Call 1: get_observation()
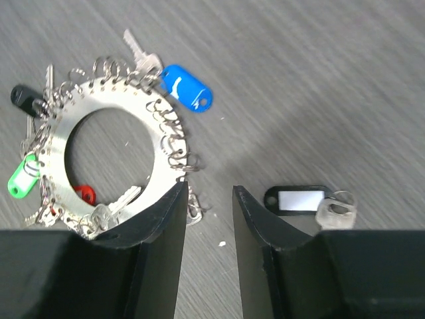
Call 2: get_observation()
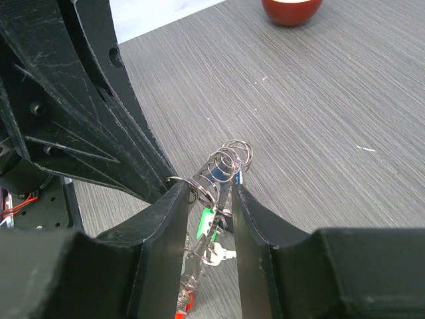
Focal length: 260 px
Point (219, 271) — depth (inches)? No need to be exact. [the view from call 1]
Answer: About 8 in.
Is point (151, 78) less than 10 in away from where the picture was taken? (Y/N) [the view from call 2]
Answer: N.
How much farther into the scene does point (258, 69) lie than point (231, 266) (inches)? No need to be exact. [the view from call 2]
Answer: About 6 in.
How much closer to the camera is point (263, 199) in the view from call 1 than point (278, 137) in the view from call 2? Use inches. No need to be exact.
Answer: 7 in.
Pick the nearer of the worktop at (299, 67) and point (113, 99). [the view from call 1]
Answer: The worktop at (299, 67).
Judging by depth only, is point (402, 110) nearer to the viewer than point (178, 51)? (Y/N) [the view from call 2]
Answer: Y.
